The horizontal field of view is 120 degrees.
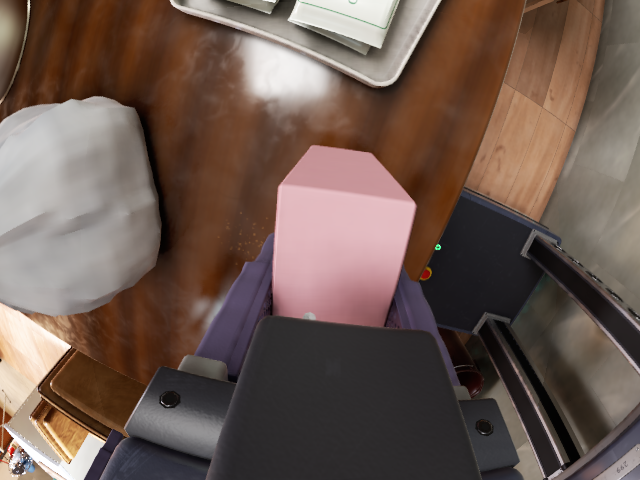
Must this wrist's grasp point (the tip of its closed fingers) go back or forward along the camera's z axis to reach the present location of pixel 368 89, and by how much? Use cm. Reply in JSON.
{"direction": "forward", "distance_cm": 11.8}

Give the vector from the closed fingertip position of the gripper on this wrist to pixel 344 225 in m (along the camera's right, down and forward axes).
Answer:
(0.001, -0.012, -0.064)

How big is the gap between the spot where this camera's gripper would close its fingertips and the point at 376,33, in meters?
0.194

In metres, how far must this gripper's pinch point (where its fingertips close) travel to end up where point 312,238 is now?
0.063

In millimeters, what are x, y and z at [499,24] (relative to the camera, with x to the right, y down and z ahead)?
(202, -243, 240)

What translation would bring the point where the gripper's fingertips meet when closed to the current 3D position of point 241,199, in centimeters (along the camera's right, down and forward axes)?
(-9.8, -5.4, 17.4)

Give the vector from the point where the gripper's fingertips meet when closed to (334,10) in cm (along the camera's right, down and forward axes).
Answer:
(0.5, -20.0, 3.7)

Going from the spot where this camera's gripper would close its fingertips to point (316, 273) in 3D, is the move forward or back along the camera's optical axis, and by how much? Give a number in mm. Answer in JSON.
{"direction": "back", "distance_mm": 56}

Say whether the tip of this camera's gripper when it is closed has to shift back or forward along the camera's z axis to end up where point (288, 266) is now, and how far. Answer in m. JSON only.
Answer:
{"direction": "back", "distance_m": 0.057}

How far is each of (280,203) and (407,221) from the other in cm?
4.4

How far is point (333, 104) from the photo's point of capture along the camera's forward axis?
0.295 meters

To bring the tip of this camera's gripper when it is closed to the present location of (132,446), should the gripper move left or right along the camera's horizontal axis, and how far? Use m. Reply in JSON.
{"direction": "left", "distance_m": 0.041}

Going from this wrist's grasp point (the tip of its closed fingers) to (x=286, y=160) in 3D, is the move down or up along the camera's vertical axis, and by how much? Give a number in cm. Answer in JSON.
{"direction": "up", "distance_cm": 9.4}

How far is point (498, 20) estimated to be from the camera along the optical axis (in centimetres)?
23.8

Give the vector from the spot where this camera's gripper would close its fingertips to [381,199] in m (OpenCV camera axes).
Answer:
(0.014, -0.021, -0.068)

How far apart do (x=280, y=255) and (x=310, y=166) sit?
48 millimetres

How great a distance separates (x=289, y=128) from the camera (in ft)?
1.010

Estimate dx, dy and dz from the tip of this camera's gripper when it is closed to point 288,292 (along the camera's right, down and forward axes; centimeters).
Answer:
(-1.9, 1.3, -5.2)

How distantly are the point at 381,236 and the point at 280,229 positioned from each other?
3.5cm

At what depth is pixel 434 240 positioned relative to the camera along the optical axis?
35.1 cm
